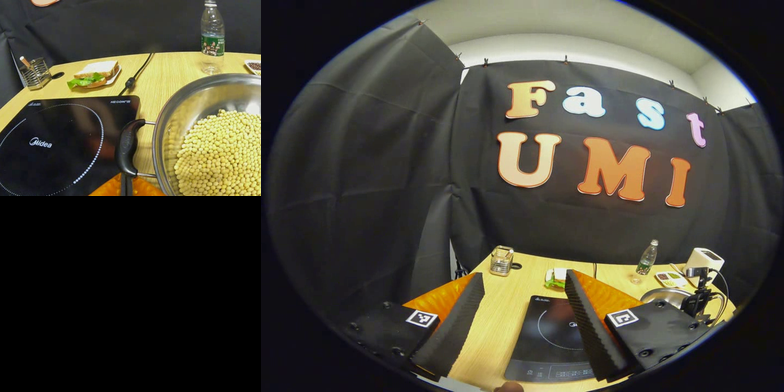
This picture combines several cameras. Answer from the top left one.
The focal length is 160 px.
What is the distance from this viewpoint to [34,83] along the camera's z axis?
0.444 metres

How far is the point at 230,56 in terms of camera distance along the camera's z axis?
0.466 metres

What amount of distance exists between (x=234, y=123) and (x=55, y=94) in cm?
42.1

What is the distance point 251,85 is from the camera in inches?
8.32

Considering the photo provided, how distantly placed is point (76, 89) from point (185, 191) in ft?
1.194

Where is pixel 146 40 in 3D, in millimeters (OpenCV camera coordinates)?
(66, -274, 621)

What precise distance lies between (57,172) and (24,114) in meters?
0.179

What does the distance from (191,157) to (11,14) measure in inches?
38.05

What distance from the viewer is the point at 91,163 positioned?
0.511 feet

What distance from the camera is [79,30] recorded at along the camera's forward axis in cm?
63.2

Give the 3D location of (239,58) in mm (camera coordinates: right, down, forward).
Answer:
(378, -160, 438)

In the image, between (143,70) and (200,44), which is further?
(200,44)

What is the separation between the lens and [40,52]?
719mm

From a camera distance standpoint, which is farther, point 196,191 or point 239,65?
point 239,65

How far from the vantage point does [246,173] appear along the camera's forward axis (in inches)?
5.21

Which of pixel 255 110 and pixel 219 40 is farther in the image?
pixel 219 40

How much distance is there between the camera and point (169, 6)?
506 mm

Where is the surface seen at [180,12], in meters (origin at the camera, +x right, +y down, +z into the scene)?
(0.198, -0.376, 0.515)

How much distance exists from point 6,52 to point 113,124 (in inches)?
32.04

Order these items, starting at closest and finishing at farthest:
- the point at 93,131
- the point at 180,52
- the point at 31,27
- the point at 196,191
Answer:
the point at 196,191 < the point at 93,131 < the point at 180,52 < the point at 31,27

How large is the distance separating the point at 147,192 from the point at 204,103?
174mm

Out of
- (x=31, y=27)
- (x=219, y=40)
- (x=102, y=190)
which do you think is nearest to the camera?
(x=102, y=190)

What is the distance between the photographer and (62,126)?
215 millimetres
